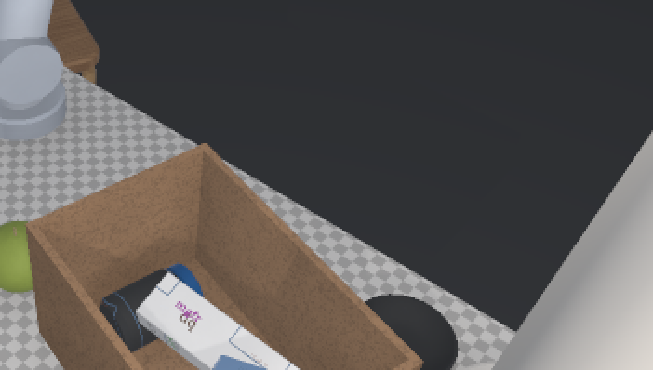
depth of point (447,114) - 245cm.
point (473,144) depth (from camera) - 239cm.
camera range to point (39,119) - 108cm.
